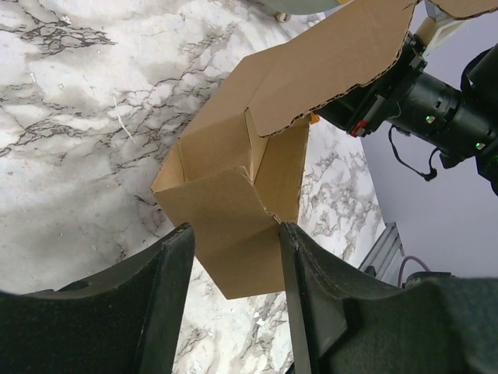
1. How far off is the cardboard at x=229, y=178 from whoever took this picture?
5.5 in.
